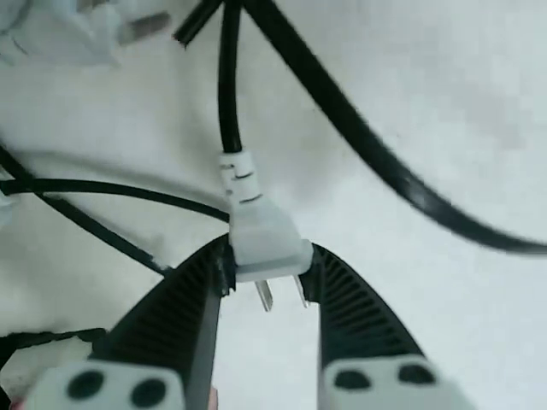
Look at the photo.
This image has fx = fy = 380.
| the spot at (x=242, y=57) camera distance | 10.5 cm |
| larger camera distance the spot at (x=256, y=329) or the spot at (x=361, y=75) | the spot at (x=256, y=329) |
| the spot at (x=226, y=210) depth estimate | 13.7 cm |
| direct distance the spot at (x=226, y=210)–the spot at (x=443, y=21) | 8.6 cm |
| depth of the spot at (x=408, y=60) | 10.0 cm |
| the spot at (x=443, y=21) distance to camera | 9.4 cm |
